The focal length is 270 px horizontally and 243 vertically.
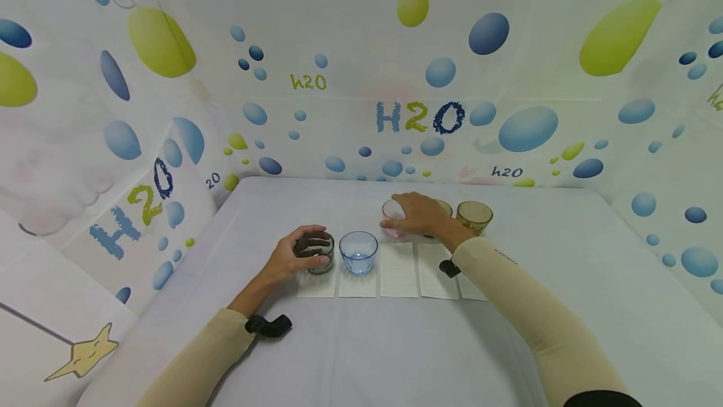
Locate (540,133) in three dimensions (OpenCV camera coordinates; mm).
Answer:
(404, -181, 638)

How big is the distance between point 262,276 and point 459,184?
0.582 m

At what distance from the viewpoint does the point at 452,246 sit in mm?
456

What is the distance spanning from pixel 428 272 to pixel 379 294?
0.114 m

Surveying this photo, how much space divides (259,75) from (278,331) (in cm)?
55.1

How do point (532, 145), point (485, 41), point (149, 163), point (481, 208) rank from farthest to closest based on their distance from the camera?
point (532, 145) → point (481, 208) → point (485, 41) → point (149, 163)

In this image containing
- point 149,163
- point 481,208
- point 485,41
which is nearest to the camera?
point 149,163

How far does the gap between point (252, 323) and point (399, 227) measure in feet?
1.019

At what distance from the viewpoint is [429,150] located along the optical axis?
69.4cm

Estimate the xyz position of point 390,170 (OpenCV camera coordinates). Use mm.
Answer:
(59, -98, 752)

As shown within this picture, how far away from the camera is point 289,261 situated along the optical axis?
453 millimetres

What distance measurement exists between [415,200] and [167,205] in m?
0.470

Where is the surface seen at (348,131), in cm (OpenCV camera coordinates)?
(-5.1, -19.3, 66.5)

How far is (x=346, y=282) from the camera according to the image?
0.528 m

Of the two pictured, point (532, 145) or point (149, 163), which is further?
point (532, 145)

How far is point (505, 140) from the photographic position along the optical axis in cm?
65.6

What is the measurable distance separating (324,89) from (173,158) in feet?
1.116

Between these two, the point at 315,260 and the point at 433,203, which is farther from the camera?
the point at 433,203

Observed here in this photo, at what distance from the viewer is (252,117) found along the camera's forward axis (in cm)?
65.3

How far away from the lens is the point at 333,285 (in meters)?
0.521

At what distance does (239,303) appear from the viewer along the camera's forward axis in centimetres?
42.5

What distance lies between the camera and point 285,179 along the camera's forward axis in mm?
778

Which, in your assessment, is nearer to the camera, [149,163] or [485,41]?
[149,163]
